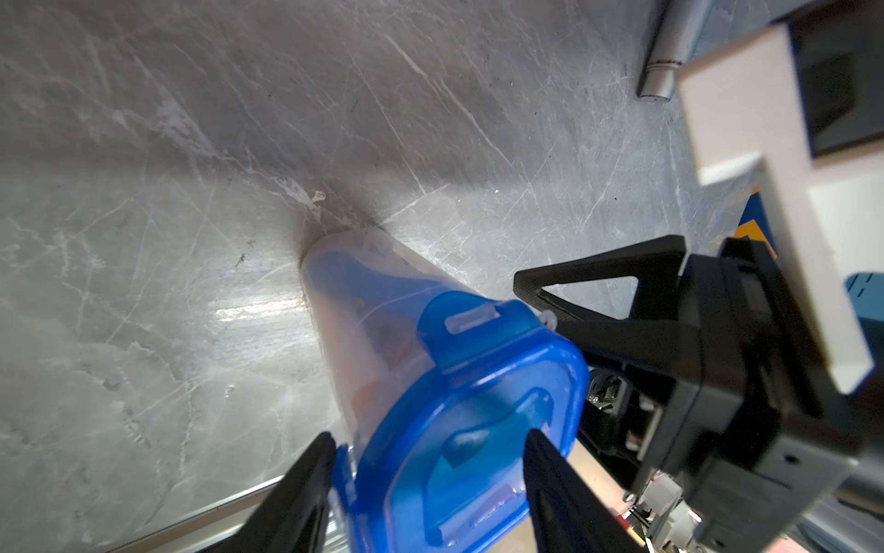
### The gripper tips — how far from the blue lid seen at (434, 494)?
0.011 metres.

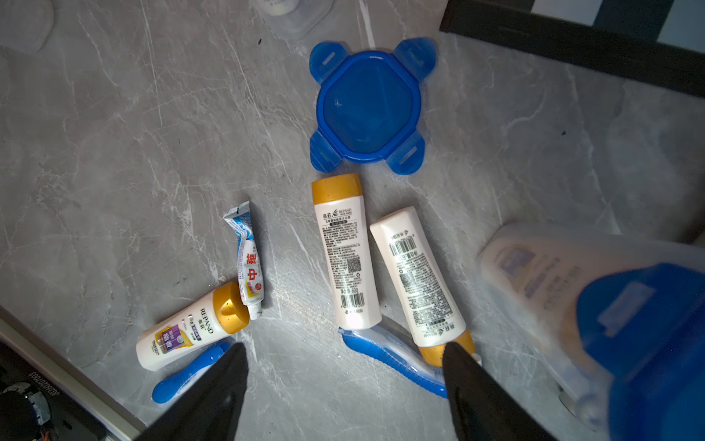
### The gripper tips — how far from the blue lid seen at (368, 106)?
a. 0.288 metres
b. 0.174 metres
b

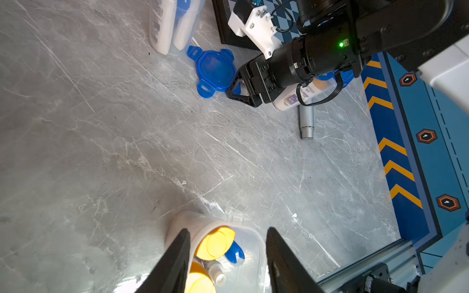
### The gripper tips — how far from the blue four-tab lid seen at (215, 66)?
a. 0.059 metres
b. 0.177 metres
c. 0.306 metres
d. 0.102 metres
c

